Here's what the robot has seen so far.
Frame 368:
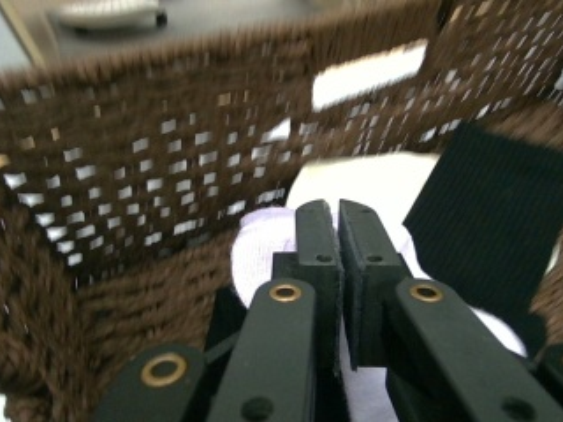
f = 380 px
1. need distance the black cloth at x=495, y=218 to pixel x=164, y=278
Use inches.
7.0 inches
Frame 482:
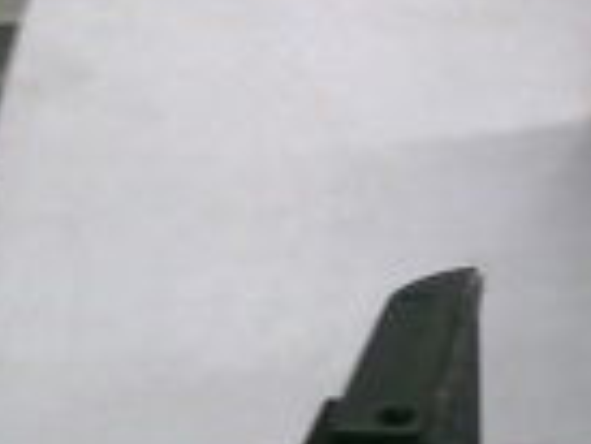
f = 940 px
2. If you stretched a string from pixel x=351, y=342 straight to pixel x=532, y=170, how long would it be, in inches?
3.6 inches
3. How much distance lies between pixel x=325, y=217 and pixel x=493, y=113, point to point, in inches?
3.0 inches
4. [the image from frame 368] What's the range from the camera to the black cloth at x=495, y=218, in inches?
7.6 inches
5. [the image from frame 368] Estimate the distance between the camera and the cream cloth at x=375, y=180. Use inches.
8.5 inches
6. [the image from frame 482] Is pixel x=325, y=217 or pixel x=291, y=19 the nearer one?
Pixel x=325, y=217
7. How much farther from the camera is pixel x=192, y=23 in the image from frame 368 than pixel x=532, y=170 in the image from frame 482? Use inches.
55.6 inches
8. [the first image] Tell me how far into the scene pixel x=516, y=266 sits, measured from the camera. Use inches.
7.2 inches
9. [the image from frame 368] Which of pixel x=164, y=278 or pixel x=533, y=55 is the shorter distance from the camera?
Pixel x=164, y=278
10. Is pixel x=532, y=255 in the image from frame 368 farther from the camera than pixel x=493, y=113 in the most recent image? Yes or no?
No
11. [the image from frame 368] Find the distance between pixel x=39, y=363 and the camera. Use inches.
5.0 inches
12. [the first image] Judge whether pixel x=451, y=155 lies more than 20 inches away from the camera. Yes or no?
No
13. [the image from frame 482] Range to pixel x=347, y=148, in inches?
12.0 inches
